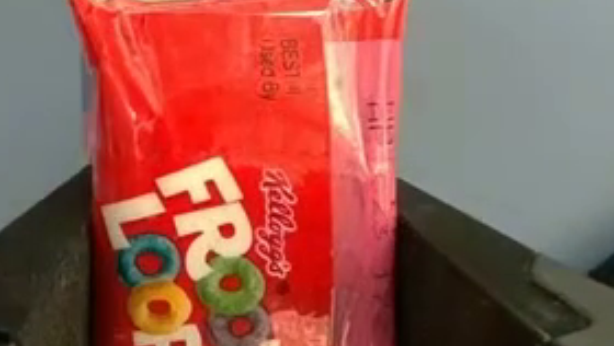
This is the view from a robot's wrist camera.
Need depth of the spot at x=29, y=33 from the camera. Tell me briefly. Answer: Measured from the camera, the spot at x=29, y=33 is 253 millimeters away.
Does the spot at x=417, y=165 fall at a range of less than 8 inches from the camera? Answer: No
